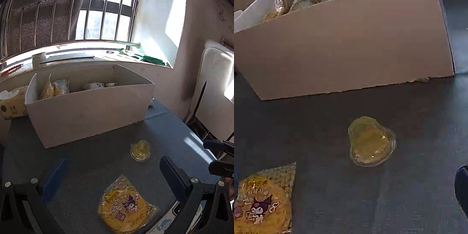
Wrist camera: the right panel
In this picture, how far from the camera is the jelly cup at [371, 142]?
(A) 30 inches
(B) 20 inches
(C) 9 inches
(D) 14 inches
C
Planning a pinch grasp on the jelly cup at [371, 142]: how wide is it? Roughly is fine.
2 inches.
depth check: the chip packet at [259, 214] vs the box at [349, 49], which is farther
(A) the chip packet
(B) the box
B
